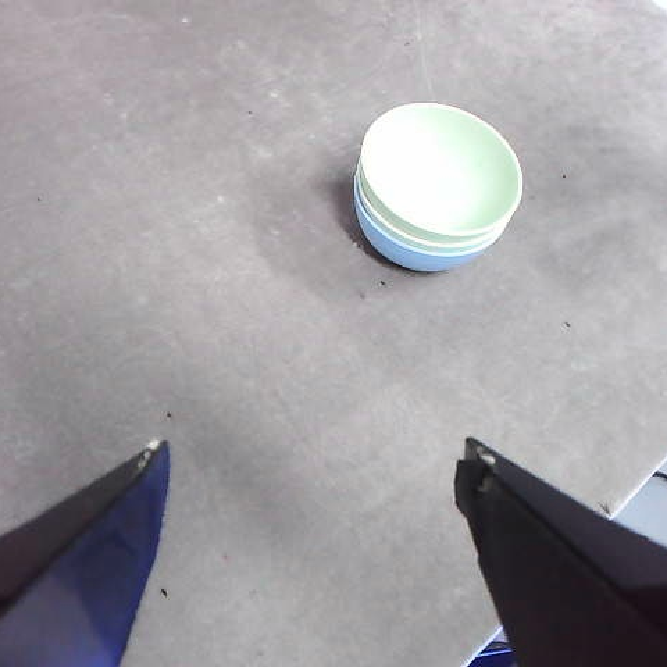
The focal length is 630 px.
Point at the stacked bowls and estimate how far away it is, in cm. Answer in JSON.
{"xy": [438, 186], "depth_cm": 60.0}
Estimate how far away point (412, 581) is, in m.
0.429
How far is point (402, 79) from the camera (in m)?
0.715
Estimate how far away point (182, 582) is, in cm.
41.0
